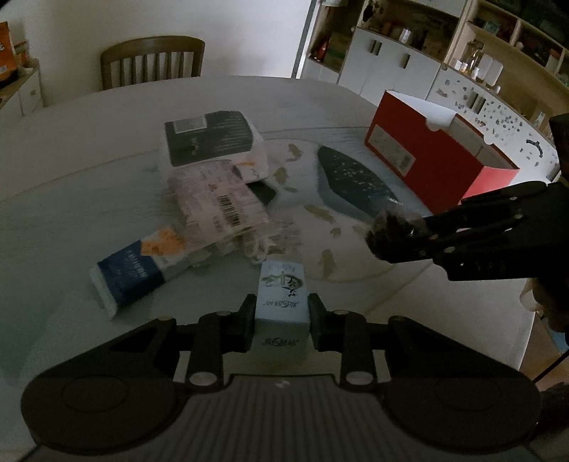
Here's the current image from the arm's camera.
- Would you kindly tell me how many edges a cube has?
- Twelve
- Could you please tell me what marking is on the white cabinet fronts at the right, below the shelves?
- Dark spots
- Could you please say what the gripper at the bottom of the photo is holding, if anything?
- A small, pale printed packet
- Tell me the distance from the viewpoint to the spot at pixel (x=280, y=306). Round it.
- 5 inches
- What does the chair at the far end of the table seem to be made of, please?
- Wood
